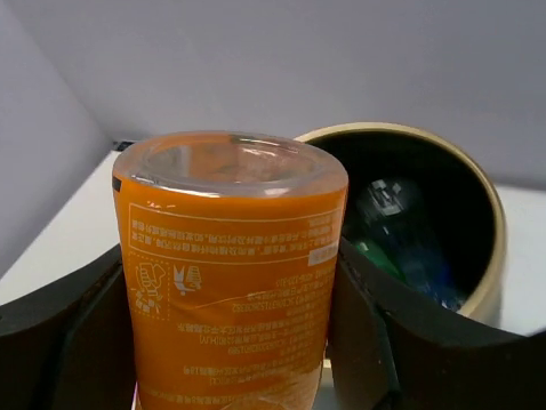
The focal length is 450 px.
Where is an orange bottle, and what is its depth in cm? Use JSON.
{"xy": [230, 218], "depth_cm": 8.9}
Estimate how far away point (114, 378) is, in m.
0.102
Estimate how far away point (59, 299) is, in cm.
8.6
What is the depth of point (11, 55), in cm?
86.1
